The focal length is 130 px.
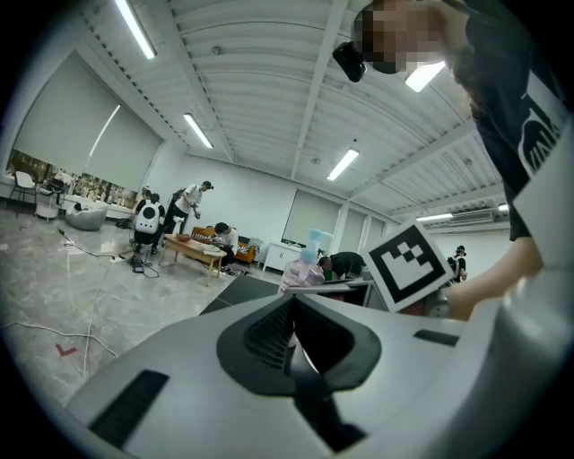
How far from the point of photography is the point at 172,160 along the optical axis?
3.10 m

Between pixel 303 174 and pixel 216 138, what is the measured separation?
250.3 cm

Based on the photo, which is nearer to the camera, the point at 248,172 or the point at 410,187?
the point at 410,187

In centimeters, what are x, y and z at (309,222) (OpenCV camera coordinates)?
(62.0, -20.6, 405.2)

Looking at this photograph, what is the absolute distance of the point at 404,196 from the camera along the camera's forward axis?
2.78m

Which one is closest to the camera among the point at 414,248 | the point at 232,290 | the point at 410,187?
the point at 414,248

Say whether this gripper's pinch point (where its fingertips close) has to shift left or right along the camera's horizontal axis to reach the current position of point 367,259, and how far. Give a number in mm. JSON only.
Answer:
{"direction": "right", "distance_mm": 65}

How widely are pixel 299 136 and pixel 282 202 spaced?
2020 millimetres

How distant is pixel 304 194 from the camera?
4.06 metres

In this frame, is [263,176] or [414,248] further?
[263,176]

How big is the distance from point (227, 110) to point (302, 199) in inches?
116.16

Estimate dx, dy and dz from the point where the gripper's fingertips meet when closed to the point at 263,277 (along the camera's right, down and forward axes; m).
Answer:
(-0.588, 1.016, 2.789)

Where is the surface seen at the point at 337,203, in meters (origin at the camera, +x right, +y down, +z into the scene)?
(1.554, -0.827, 4.184)

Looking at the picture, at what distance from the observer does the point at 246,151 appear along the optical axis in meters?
3.30

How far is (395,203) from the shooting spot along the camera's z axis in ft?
10.97

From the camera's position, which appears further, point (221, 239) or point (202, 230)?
point (202, 230)

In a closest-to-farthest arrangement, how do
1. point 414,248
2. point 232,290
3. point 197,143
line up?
point 414,248 < point 232,290 < point 197,143

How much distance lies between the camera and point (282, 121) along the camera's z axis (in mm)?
2037

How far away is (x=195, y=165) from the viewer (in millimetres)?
3620

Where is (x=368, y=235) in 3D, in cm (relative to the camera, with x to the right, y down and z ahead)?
(261.2, 19.1, 413.0)

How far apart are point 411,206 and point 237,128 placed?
492.7 centimetres

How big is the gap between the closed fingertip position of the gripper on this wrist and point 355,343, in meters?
0.07

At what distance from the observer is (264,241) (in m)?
3.84

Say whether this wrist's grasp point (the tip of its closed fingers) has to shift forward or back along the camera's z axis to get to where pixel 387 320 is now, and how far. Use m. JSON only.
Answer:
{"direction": "back", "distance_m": 0.057}

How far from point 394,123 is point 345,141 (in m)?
0.88

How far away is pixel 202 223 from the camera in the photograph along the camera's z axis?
361.6 cm

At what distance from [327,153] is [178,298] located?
3.39 m
